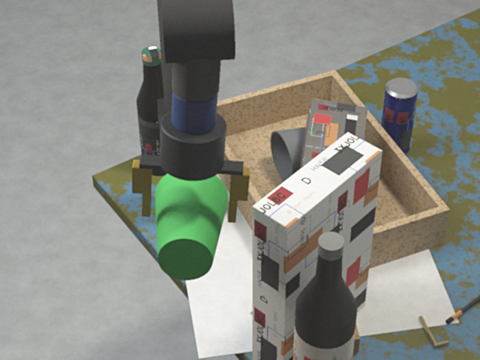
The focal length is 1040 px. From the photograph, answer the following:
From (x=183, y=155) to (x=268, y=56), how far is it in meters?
2.34

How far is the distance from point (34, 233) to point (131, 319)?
1.363 feet

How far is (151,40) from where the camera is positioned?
11.367 feet

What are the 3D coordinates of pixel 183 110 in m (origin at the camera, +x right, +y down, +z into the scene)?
(-0.058, -0.072, 1.068)

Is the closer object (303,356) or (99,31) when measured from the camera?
(303,356)

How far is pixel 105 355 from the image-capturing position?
2.50 meters

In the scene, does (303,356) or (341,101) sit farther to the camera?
(341,101)

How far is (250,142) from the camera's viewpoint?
70.00 inches

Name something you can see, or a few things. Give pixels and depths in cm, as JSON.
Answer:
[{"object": "cup", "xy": [188, 225], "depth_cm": 114.0}, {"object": "hex key", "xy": [430, 334], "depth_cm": 146.5}]

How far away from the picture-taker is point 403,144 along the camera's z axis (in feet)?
5.67

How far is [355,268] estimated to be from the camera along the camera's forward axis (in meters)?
1.42

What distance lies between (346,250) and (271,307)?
0.13m

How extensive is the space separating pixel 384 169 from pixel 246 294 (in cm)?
34.1

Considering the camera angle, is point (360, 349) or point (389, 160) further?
point (389, 160)

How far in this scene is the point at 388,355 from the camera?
1447mm

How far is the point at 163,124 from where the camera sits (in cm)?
109.7

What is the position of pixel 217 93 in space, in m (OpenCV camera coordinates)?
(-0.024, -0.090, 1.071)

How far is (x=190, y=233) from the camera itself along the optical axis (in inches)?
44.52
